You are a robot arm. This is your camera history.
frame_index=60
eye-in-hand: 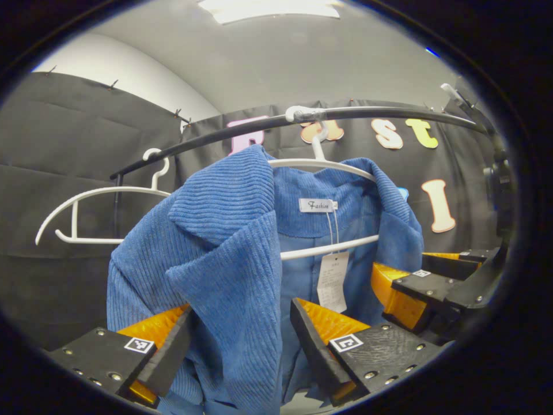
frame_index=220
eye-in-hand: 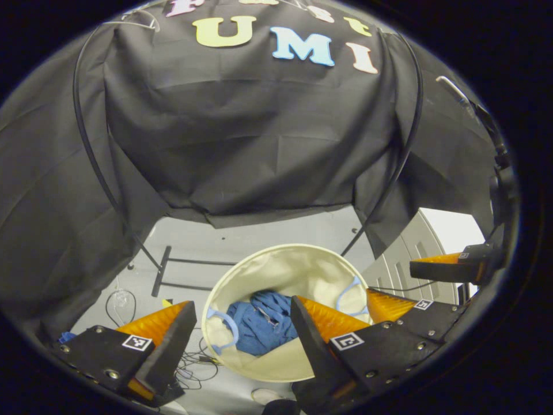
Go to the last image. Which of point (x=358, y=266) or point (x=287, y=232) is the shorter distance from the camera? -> point (x=358, y=266)
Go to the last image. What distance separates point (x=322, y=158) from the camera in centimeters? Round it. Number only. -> 108
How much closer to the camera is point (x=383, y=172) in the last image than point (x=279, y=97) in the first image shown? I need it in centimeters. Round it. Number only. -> 112
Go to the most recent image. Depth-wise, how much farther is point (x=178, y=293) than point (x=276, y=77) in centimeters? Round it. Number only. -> 12
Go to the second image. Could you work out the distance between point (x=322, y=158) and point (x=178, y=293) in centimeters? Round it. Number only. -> 124
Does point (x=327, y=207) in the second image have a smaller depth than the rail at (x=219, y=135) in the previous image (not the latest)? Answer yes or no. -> no
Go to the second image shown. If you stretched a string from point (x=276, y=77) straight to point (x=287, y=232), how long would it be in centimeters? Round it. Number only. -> 104
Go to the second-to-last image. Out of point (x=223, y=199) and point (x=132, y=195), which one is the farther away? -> point (x=132, y=195)
